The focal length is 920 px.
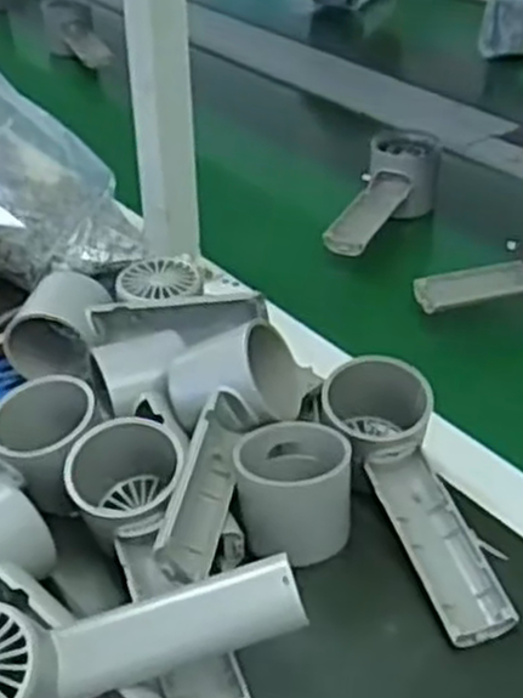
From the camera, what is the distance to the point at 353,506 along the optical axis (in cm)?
47.5

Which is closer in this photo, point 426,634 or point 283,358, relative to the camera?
point 426,634

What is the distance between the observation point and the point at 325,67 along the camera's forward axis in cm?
95.2

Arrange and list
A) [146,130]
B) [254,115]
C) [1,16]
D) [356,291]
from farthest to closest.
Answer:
1. [1,16]
2. [254,115]
3. [356,291]
4. [146,130]

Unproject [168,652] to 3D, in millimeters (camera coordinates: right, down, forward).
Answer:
(-38, 123, 368)

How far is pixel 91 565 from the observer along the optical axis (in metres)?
0.471

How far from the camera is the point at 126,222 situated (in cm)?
72.5

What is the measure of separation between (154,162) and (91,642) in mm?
386

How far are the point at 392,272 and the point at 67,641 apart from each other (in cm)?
49.4

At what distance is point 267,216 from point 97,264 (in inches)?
9.42

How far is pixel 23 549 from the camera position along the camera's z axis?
429mm

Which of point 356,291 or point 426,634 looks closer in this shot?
point 426,634

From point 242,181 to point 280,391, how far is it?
0.454m

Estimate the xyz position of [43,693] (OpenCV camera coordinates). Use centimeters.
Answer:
(-8.5, 13.5, 35.3)

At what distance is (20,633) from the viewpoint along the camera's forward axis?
358mm

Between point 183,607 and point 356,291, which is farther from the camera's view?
point 356,291

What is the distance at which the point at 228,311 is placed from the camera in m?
0.551

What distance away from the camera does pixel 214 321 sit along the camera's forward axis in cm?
55.5

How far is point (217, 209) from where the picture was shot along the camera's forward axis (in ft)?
2.878

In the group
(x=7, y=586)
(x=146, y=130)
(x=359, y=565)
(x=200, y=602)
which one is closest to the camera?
(x=200, y=602)

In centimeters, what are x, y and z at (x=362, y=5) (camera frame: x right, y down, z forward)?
(13.7, -46.4, 129.8)

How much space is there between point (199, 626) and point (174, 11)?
402mm

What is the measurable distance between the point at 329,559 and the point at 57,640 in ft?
0.488
